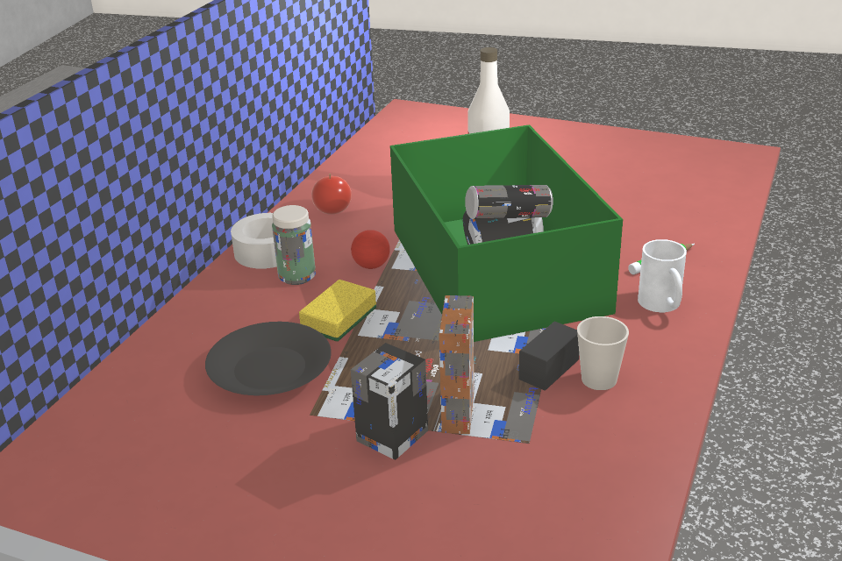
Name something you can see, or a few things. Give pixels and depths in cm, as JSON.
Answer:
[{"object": "can", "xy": [509, 202], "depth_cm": 162.8}, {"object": "mug", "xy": [661, 275], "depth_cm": 159.0}]

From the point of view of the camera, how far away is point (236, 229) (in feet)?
5.918

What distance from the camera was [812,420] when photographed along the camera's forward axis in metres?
2.528

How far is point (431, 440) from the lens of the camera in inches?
54.39

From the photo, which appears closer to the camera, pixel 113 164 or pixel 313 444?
pixel 313 444

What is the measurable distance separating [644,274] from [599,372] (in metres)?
0.242

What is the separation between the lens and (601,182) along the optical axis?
2.019 m

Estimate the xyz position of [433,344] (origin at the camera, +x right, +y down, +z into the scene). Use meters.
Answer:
(0.019, 0.098, 1.569)

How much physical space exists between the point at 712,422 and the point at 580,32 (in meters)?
2.888

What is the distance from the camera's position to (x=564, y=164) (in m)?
1.707

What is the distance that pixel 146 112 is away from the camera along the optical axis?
165.0cm

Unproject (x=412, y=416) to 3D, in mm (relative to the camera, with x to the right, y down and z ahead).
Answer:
(-11, 179, 1351)

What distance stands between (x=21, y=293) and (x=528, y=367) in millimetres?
727

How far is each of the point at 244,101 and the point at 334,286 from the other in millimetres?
472

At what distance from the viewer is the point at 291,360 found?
1540 millimetres

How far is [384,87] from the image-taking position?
4.530 metres

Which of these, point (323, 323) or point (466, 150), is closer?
point (323, 323)

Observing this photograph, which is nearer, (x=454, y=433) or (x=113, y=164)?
(x=454, y=433)
